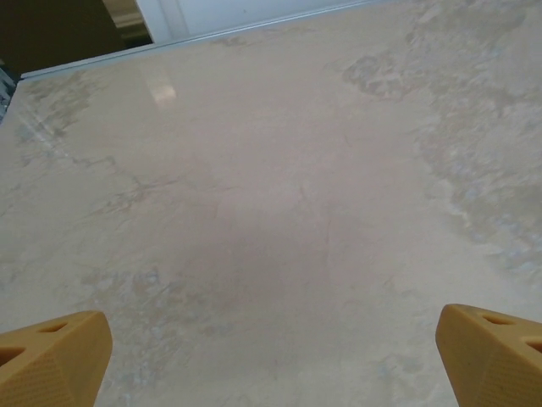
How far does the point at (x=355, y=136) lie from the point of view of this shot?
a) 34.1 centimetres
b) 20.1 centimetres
a) 34.1 centimetres
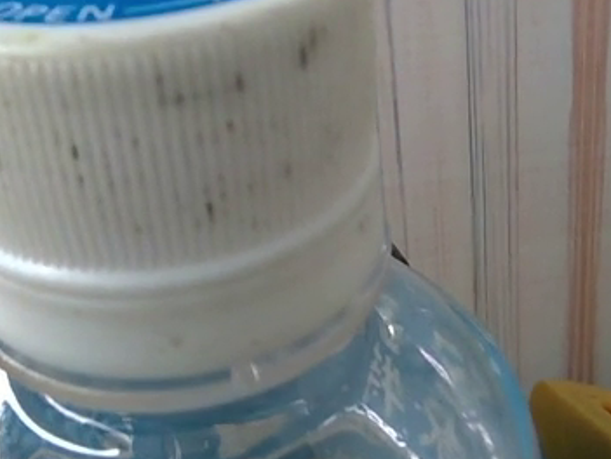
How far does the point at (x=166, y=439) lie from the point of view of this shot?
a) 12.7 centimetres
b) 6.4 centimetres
b) 6.4 centimetres
